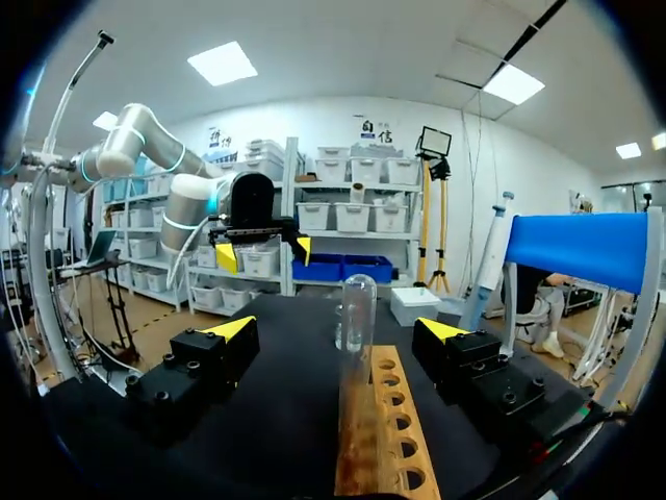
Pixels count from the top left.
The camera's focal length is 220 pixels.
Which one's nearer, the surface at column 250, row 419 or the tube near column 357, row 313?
The tube near column 357, row 313.
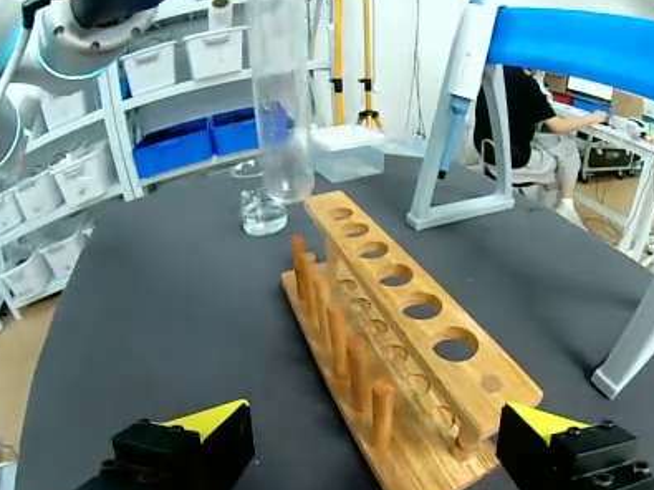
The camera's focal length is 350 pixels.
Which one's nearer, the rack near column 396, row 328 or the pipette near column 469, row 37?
The rack.
